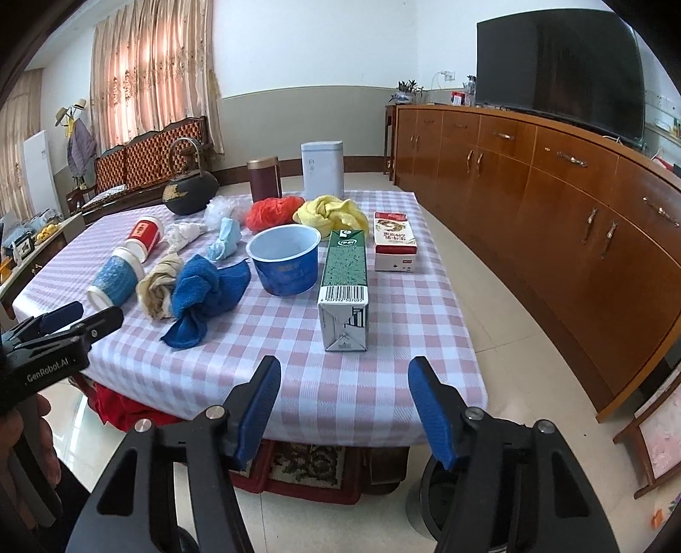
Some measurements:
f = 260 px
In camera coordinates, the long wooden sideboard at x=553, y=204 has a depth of 667 mm.
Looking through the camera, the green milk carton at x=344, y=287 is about 200 mm away.
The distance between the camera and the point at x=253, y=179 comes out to 507 mm.
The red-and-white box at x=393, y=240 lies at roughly 305 mm from the camera.
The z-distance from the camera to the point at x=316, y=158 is 478 mm.
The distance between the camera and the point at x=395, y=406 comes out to 180 mm.
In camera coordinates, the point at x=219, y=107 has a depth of 1931 mm.
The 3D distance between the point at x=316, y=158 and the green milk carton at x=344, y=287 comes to 390 mm.
